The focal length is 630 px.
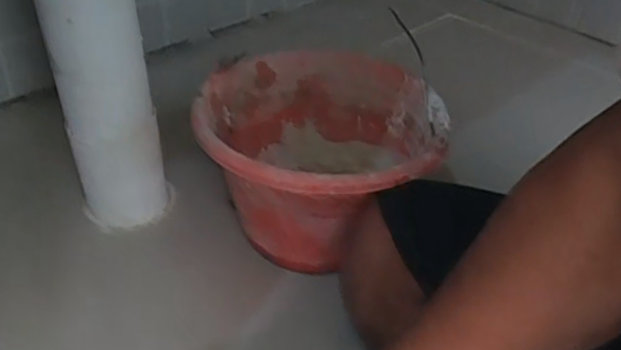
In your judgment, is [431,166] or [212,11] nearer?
[431,166]

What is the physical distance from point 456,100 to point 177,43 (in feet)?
1.473

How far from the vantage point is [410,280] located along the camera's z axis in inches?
18.31

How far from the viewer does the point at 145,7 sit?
0.953 m

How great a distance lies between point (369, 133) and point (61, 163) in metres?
0.491

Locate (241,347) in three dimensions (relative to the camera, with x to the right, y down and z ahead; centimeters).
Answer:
(-6.9, 17.4, 63.4)

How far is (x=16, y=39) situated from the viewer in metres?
0.824

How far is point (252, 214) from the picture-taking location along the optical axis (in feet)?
2.090

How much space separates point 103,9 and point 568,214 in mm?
415

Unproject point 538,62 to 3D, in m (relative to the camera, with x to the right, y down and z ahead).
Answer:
(0.367, -0.180, 1.014)

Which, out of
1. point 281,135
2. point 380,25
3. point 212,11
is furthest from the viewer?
point 380,25

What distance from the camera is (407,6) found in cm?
122.5

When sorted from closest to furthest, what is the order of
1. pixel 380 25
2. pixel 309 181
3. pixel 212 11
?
1. pixel 309 181
2. pixel 212 11
3. pixel 380 25

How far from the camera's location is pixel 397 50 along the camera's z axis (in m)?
1.065

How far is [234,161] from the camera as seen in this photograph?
55.2cm

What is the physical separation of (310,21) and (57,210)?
1.785 feet

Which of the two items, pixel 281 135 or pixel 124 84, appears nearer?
pixel 124 84

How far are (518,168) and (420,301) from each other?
52.1 cm

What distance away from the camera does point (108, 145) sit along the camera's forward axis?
0.647 metres

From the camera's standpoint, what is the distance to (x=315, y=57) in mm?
696

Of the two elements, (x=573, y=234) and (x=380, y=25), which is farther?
(x=380, y=25)

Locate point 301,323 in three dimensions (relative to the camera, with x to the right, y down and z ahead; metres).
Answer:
(-0.009, 0.152, 0.646)

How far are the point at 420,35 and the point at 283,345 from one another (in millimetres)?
687
